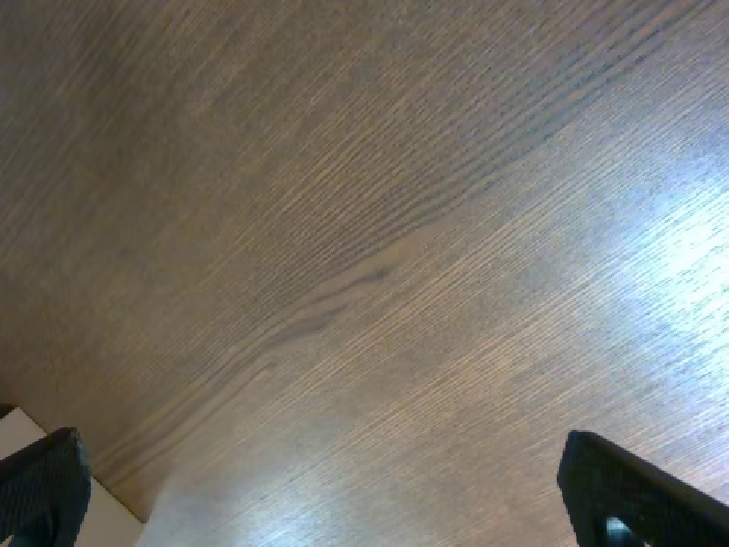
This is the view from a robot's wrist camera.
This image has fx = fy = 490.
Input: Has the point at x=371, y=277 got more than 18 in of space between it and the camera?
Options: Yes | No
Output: No
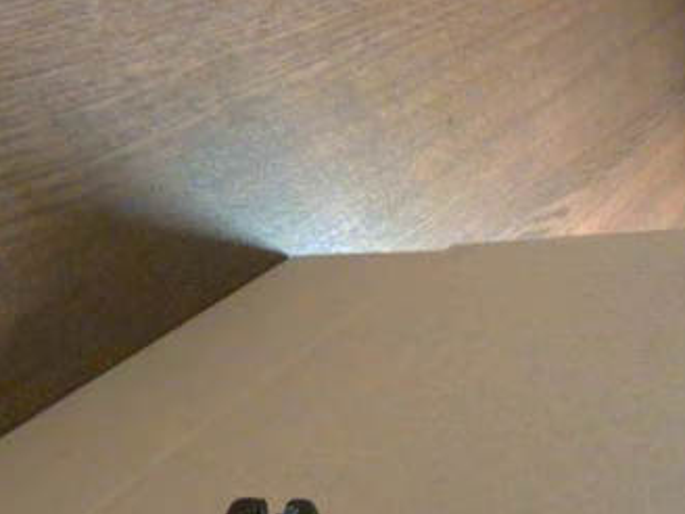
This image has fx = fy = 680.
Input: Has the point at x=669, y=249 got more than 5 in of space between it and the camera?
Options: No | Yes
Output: Yes
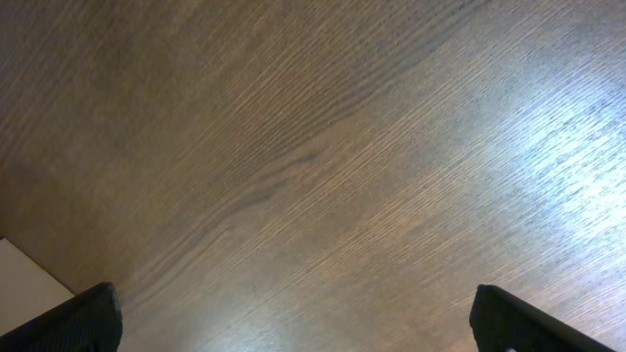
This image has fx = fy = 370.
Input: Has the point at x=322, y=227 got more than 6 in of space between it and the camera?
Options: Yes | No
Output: Yes
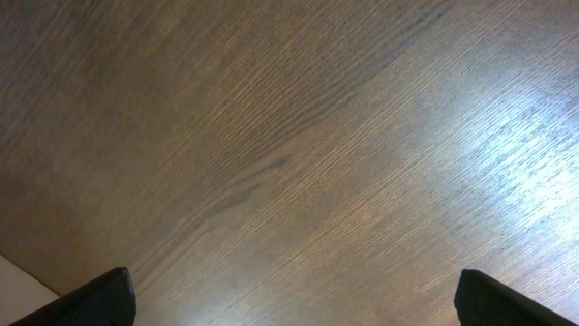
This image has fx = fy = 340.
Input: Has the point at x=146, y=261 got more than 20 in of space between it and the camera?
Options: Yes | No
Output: No
